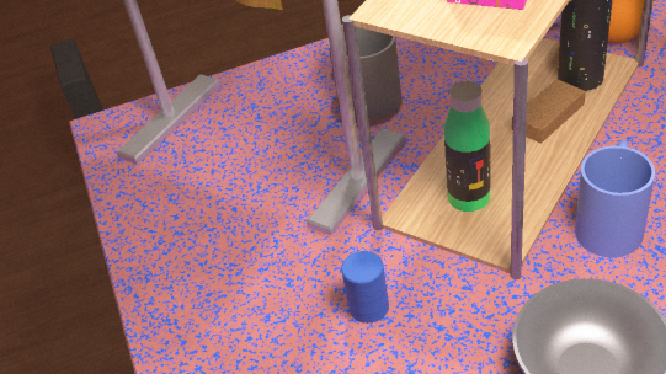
Input: does point (517, 265) exceed 100 centimetres in distance from the camera
Output: no
Input: Which object has the greater depth, the cylinder located at (366, 287) or point (655, 20)? Answer in a sentence.
Output: Of the pair the cylinder located at (366, 287) and point (655, 20), the one farther out is point (655, 20).
Input: Along the viewing direction, how far away is point (229, 192)? Round it. Answer in a sentence.
Output: The estimated depth of point (229, 192) from the camera is 95 centimetres.
Input: What's the range from the camera to point (170, 58)? Round it. Answer in a sentence.
Output: Point (170, 58) is at a depth of 285 centimetres.
Input: How far off is the cylinder located at (366, 287) from point (517, 265)? Round it. Answer in a sentence.
Output: The distance separating point (517, 265) and the cylinder located at (366, 287) is roughly 15 centimetres.
Input: From where the camera sits, does point (357, 149) lie nearer than point (200, 43)?
Output: yes
